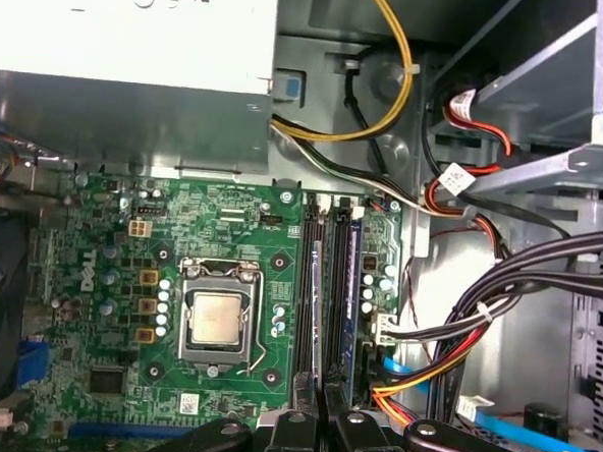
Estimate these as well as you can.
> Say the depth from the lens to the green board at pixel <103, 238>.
25.6 cm from the camera.
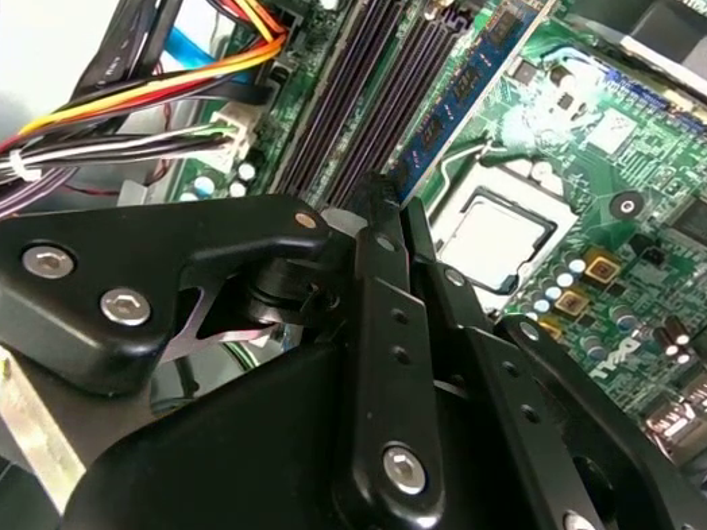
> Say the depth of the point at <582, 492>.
7.6 cm from the camera.
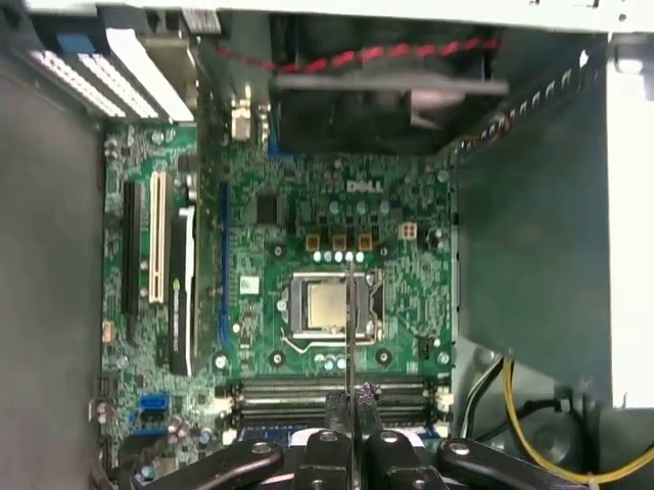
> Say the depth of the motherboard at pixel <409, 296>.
29.2 cm from the camera.
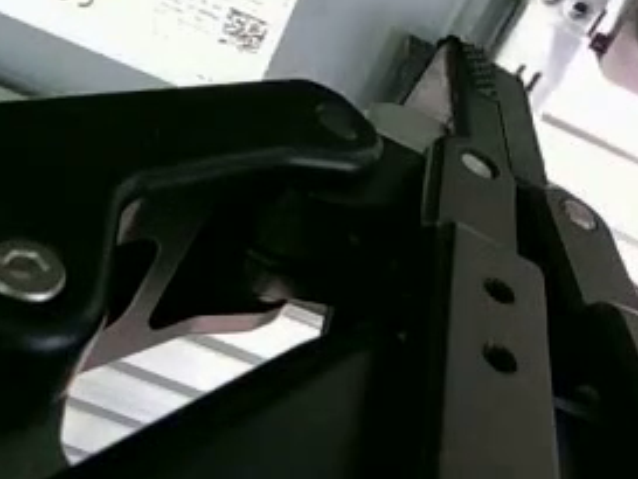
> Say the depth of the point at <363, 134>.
12.3 cm from the camera.
